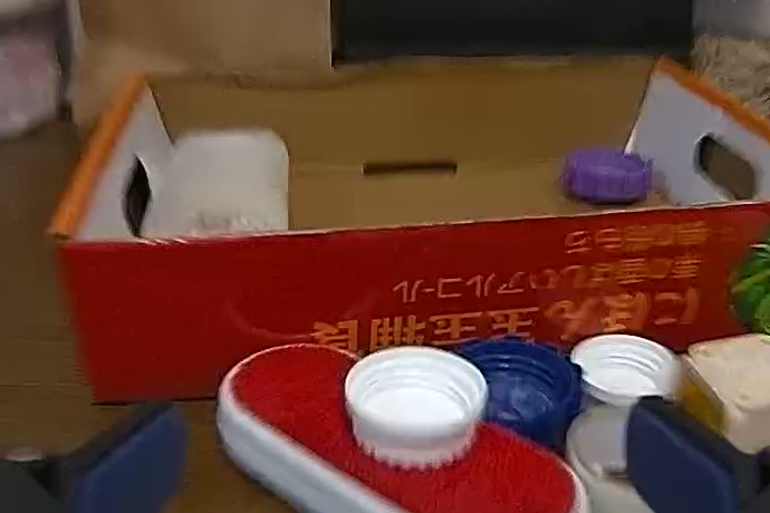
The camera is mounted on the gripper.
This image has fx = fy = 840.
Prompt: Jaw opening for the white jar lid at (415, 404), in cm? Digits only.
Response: 3.9

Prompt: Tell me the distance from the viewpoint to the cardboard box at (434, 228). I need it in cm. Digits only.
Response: 28.4

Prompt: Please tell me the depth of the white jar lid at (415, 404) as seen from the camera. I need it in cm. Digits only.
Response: 23.2

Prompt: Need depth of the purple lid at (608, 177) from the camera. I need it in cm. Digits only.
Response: 46.2

